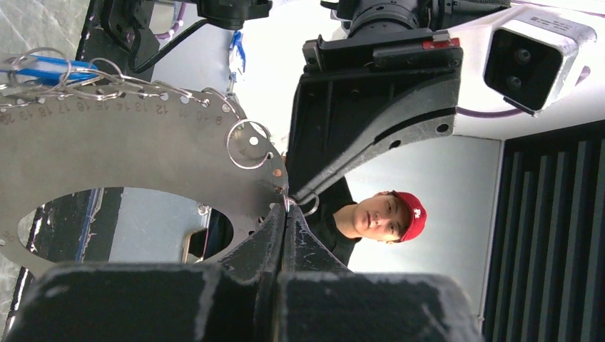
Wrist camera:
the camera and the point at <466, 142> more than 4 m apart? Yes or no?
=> No.
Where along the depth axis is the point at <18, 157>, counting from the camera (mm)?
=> 138 mm.
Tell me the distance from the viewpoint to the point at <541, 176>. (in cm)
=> 235.3 cm.
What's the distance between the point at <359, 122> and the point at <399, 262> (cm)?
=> 274.3 cm.
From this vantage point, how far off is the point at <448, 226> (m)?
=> 2.696 m.
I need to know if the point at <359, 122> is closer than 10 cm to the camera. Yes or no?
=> No.
